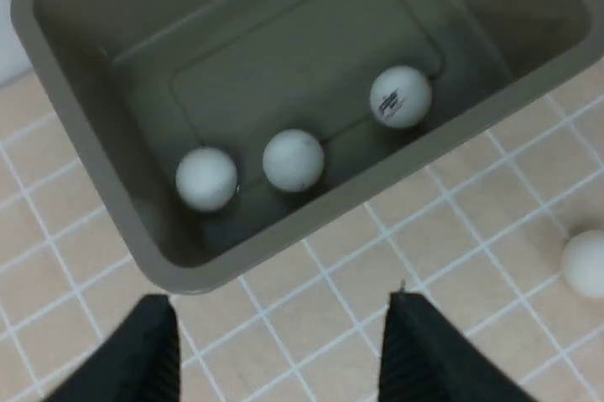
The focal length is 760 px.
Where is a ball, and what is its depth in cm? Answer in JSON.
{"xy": [596, 259], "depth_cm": 44.2}
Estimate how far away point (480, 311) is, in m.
0.472
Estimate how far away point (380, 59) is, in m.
0.527
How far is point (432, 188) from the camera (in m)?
0.498
